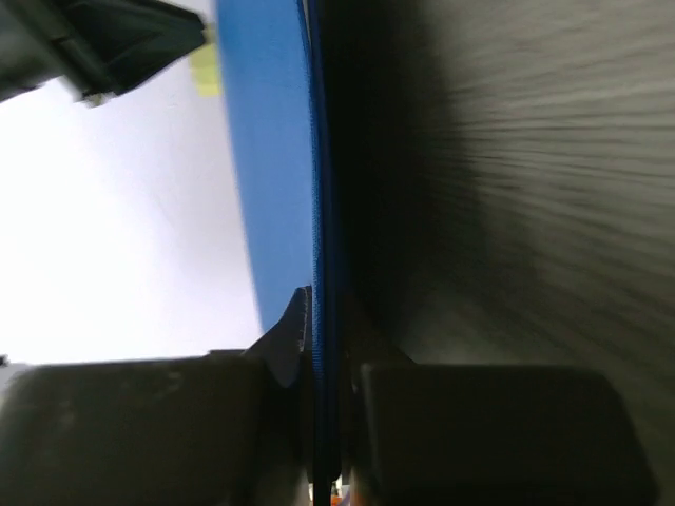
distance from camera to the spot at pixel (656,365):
61 millimetres
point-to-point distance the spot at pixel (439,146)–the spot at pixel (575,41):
53 millimetres
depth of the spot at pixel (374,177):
182 millimetres
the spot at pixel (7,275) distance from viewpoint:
647 millimetres
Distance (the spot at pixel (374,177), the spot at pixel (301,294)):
72 millimetres
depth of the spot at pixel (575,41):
63 millimetres
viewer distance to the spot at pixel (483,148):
94 millimetres
